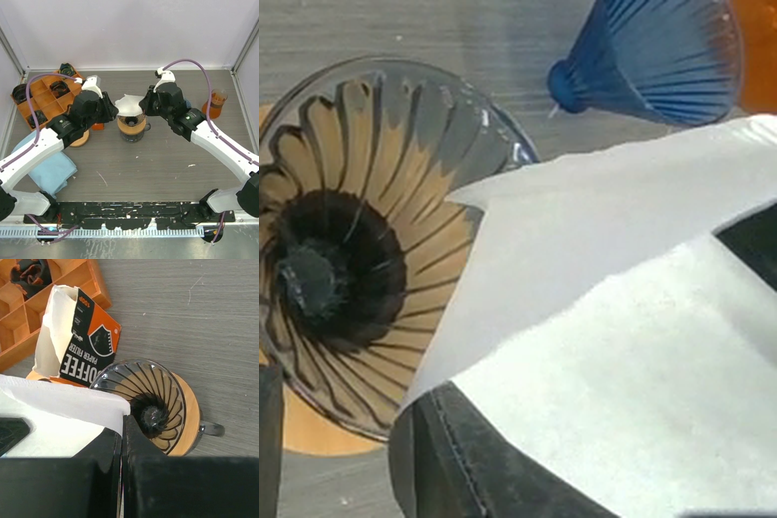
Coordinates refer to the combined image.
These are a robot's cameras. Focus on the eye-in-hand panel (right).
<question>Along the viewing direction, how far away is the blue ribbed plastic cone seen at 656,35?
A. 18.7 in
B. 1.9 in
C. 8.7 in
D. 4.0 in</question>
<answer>A. 18.7 in</answer>
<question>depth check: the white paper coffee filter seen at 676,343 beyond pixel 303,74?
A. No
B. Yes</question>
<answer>A. No</answer>
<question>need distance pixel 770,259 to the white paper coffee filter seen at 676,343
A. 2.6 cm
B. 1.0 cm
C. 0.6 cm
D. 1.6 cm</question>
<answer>A. 2.6 cm</answer>
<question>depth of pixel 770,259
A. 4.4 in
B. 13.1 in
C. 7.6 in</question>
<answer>C. 7.6 in</answer>
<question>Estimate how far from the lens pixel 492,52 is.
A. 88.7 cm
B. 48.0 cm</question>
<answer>B. 48.0 cm</answer>
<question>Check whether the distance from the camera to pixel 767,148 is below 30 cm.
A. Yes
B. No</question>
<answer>A. Yes</answer>
